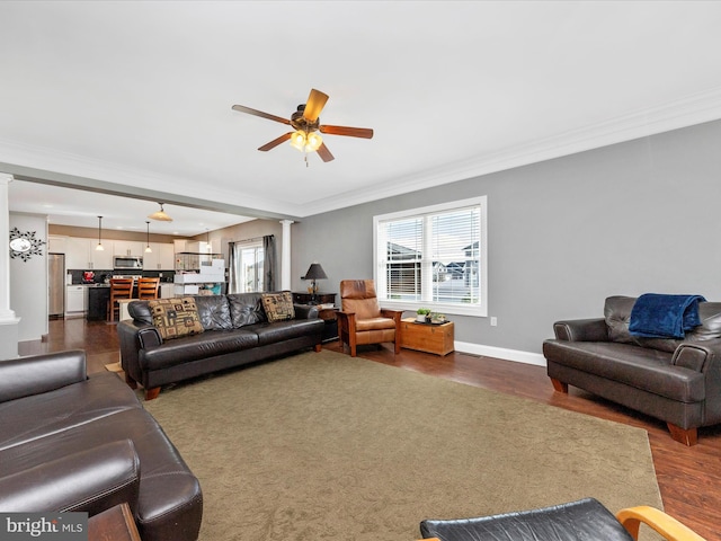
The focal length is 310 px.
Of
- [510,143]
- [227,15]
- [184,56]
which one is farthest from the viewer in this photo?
[510,143]

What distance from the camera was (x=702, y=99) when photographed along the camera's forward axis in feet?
8.75

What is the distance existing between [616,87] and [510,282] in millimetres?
2138

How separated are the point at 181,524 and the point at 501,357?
3.78 meters

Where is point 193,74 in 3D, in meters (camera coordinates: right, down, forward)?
(-1.27, -1.48, 2.31)

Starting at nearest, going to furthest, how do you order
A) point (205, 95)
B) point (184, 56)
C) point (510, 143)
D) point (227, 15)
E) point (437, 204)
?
point (227, 15) → point (184, 56) → point (205, 95) → point (510, 143) → point (437, 204)

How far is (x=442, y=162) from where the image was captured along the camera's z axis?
414 cm

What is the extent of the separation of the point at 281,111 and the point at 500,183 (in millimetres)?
2798

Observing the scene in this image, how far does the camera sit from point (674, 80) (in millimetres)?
2453

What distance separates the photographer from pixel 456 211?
441 centimetres

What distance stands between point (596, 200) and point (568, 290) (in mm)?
1008

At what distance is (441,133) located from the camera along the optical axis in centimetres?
330

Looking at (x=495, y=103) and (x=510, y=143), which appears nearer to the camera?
(x=495, y=103)

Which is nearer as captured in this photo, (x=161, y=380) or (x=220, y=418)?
(x=220, y=418)

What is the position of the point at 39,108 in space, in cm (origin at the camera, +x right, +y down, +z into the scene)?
(-289, -146, 276)

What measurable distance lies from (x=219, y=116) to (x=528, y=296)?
392 cm

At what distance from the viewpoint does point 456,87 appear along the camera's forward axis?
249 centimetres

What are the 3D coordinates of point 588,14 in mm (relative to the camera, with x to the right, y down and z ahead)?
(1361, -1529, 1820)

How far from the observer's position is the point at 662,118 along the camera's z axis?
2.88m

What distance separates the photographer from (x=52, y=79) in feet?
7.73

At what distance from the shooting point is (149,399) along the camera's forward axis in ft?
9.14

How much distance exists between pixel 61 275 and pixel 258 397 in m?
9.12

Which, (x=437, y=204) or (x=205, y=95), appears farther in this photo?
(x=437, y=204)
